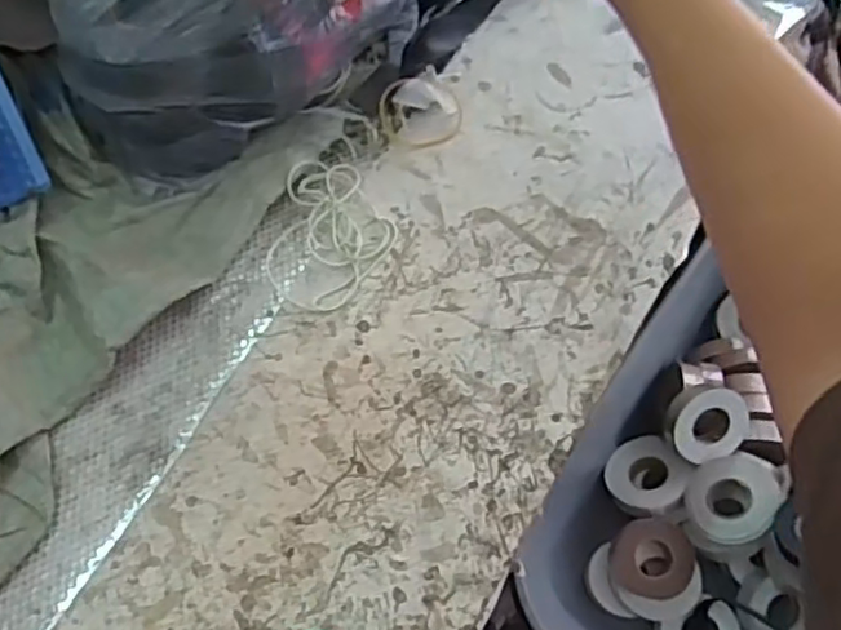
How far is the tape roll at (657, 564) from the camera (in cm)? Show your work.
Edge pixels: (609, 559), (696, 559)
Real size ≈ 8.9 cm
Size in the image = 696 − 609 = 87 px
Focal length ≈ 810 px
Depth = focal length × real size ÷ size in the image = 810 × 8.9 ÷ 87 = 82.9 cm
